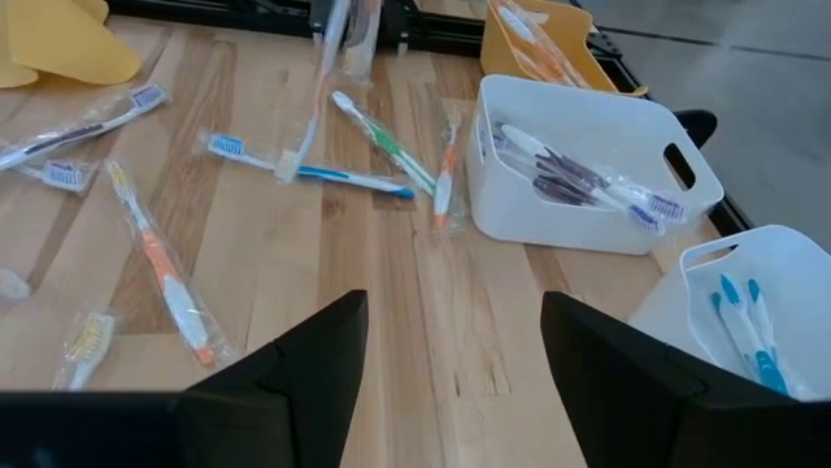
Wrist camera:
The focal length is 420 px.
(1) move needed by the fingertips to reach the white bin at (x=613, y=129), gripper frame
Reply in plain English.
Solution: Shift 19.1 cm right, 0.7 cm up and 34.3 cm forward.
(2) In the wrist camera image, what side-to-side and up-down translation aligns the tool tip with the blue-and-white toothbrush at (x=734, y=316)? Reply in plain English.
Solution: That's 23.8 cm right and 11.7 cm down.
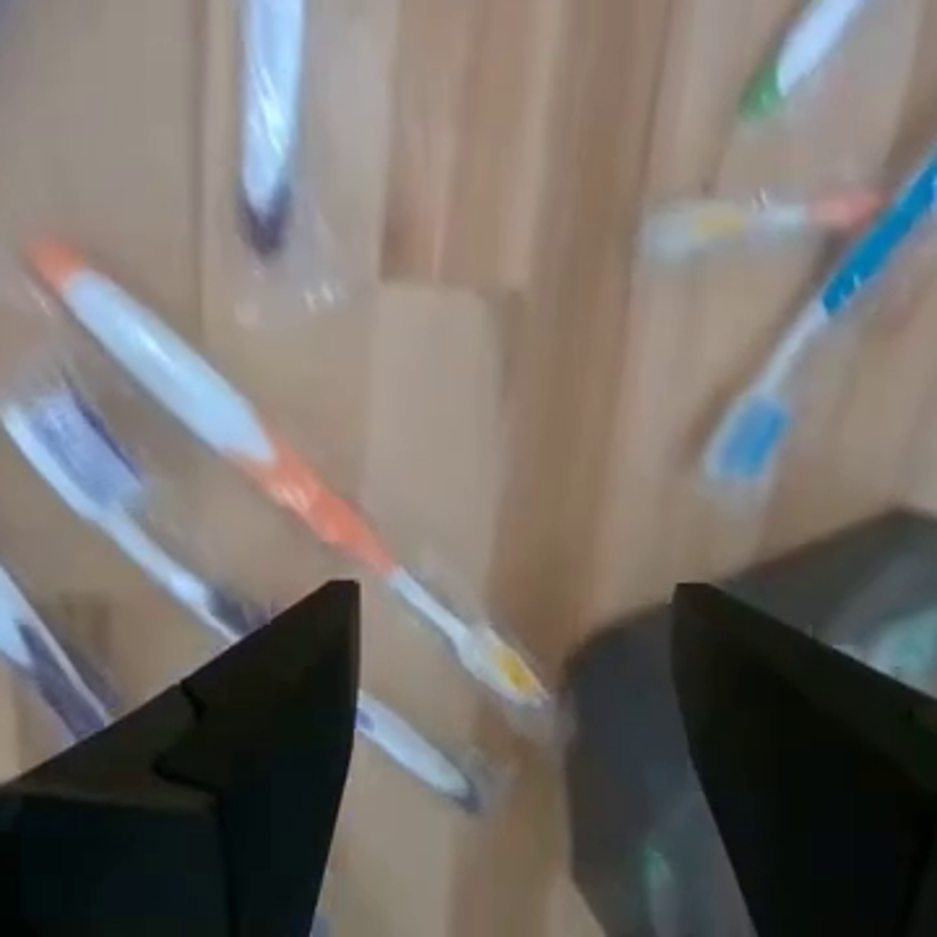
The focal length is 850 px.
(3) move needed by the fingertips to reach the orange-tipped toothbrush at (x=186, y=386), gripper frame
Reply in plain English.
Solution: Shift 6.8 cm left, 0.6 cm up and 9.3 cm forward.
